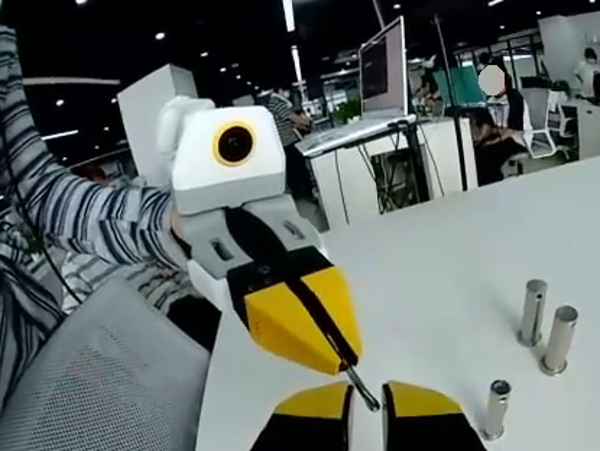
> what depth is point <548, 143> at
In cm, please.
185.5
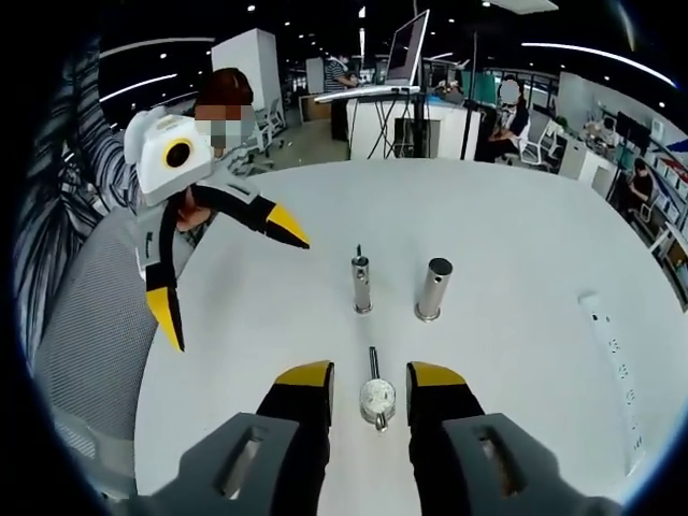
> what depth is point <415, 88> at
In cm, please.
41.6
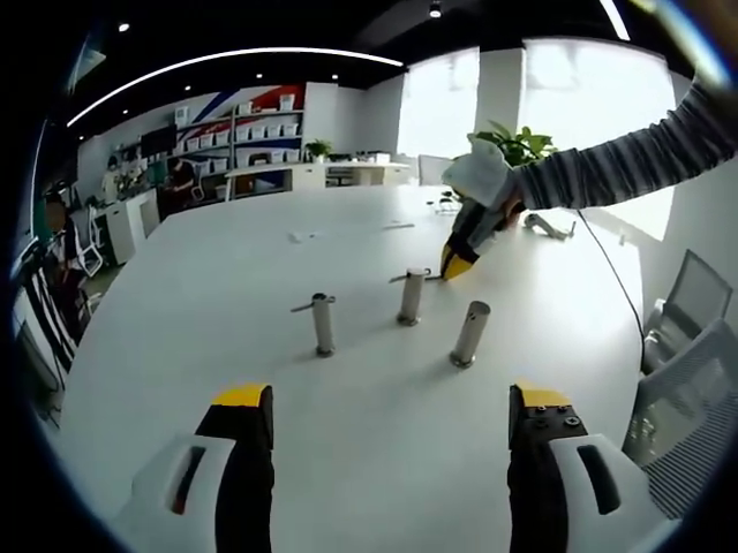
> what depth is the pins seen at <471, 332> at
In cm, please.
20.1
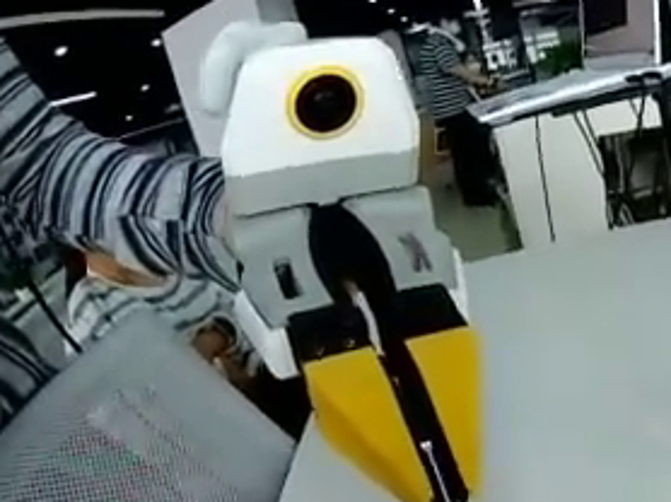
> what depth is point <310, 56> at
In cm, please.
17.0
